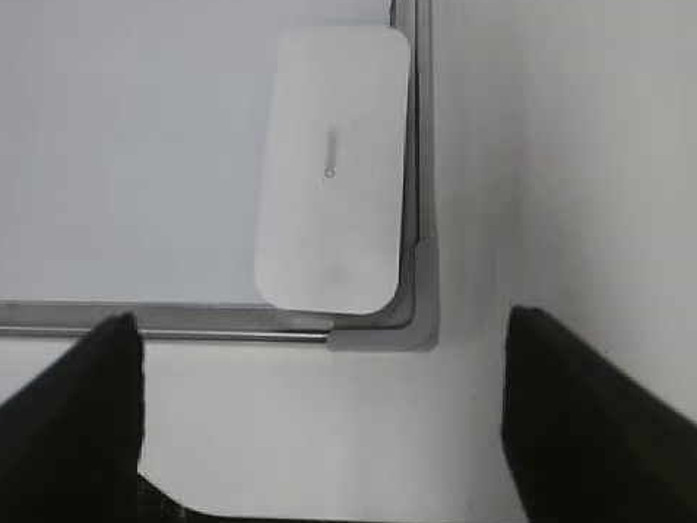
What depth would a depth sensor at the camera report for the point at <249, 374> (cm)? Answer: 32.5 cm
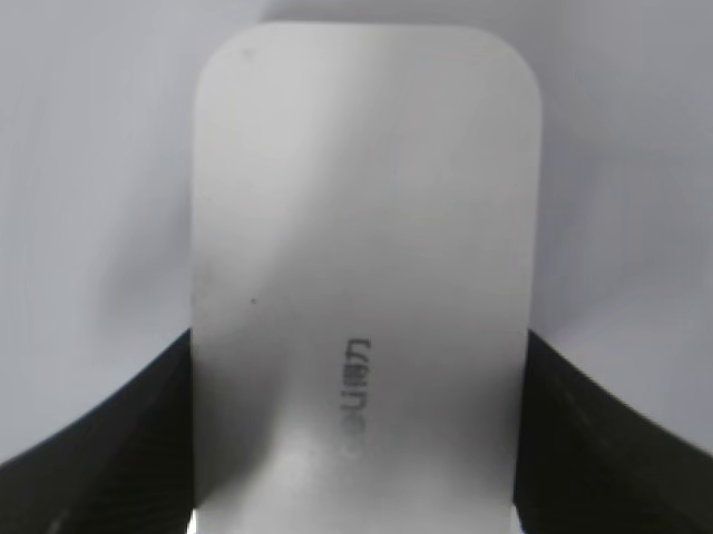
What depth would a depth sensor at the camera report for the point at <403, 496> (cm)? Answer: 10.0 cm
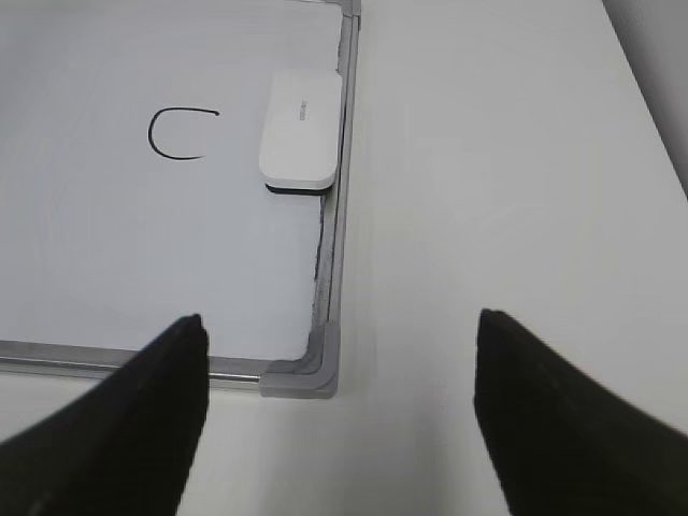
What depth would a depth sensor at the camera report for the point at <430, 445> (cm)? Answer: 31.8 cm
